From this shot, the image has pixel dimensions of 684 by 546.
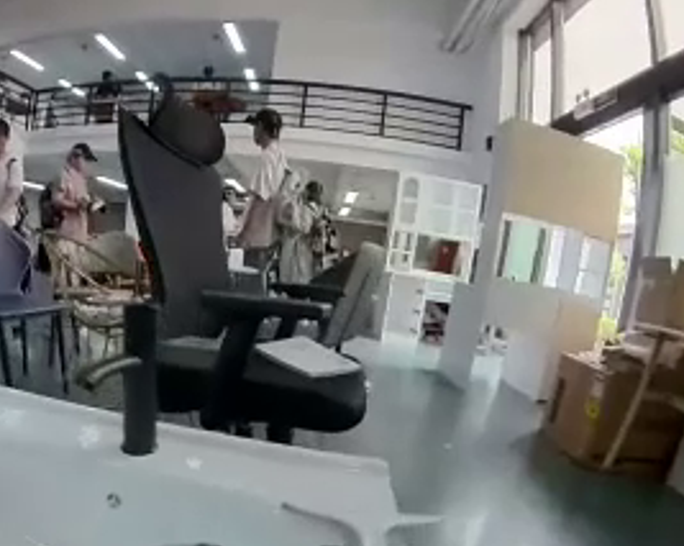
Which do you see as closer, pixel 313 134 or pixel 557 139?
pixel 557 139

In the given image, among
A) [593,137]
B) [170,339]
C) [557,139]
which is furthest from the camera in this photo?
[593,137]

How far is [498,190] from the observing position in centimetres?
281.2

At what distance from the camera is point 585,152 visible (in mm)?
2760

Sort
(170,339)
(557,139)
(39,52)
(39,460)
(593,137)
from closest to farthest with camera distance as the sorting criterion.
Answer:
(39,460)
(170,339)
(557,139)
(593,137)
(39,52)

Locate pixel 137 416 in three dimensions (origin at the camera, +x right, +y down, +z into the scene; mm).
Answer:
(-230, 158, 374)

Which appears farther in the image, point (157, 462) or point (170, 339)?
point (170, 339)

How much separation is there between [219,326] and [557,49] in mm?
5310

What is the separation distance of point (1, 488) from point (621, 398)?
2.343 metres

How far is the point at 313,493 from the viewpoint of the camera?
376mm

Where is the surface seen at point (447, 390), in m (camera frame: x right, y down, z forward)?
(0.790, 0.836, 2.752)

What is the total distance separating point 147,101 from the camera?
577.9 centimetres

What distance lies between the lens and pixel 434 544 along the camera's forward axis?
103.5cm

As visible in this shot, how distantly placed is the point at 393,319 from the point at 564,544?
3.369 metres

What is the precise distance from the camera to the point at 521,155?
271.4cm

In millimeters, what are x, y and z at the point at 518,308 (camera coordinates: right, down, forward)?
(1292, 226, 2785)

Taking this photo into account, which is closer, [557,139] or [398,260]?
[557,139]

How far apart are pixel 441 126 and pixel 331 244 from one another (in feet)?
10.684

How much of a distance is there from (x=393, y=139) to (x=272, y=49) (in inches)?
95.08

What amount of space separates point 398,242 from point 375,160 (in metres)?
1.974

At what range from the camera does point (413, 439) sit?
1.833 m

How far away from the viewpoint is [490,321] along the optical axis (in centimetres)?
277.4

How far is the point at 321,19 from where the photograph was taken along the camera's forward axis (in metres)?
5.888
